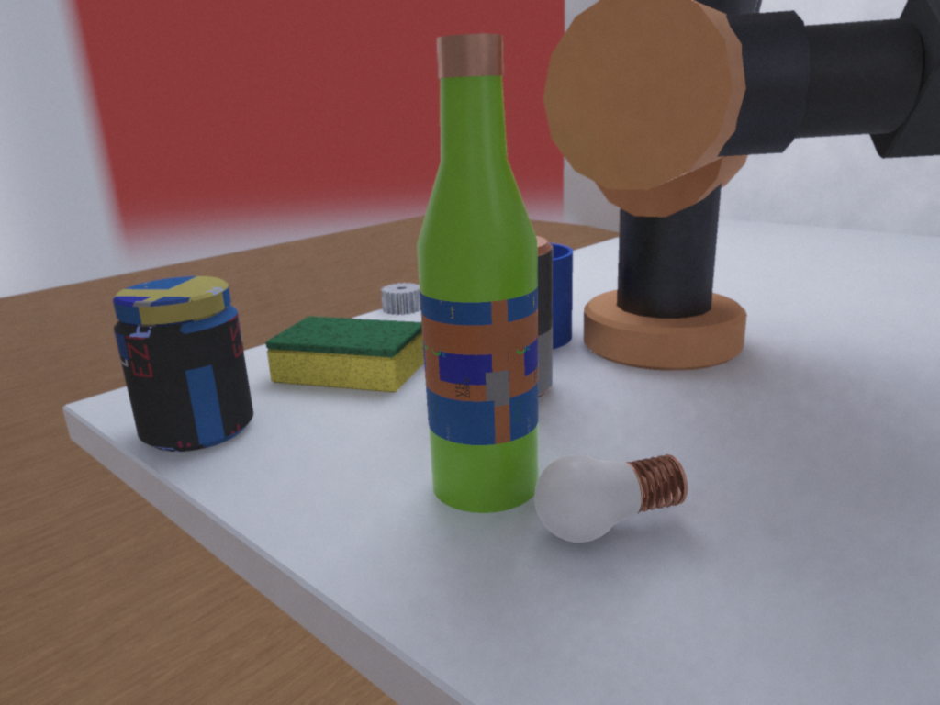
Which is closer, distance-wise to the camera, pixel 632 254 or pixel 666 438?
pixel 666 438

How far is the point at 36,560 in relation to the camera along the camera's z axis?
1.680 meters

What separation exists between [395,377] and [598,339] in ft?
0.561

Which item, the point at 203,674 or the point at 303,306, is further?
the point at 303,306

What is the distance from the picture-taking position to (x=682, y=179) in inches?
19.42

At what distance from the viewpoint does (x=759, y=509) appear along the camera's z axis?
1.174 ft

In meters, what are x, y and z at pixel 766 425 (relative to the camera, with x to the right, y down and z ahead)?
(0.191, 0.047, 0.446)

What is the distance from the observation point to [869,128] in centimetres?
39.5

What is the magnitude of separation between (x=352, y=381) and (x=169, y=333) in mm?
148

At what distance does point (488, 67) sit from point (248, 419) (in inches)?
11.07

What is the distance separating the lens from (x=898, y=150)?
16.15 inches

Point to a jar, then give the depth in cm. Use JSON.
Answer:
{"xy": [183, 362], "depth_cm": 41.9}

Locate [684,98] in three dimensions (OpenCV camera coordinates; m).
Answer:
(0.109, -0.129, 0.353)

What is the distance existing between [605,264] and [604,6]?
1.772ft

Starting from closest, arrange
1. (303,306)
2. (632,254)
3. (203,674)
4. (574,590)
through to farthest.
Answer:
(574,590), (632,254), (203,674), (303,306)

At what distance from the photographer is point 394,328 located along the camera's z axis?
0.556 metres

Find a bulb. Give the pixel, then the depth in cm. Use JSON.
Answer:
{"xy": [604, 493], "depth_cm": 31.9}

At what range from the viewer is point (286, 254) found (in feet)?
16.582

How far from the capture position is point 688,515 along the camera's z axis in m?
0.355
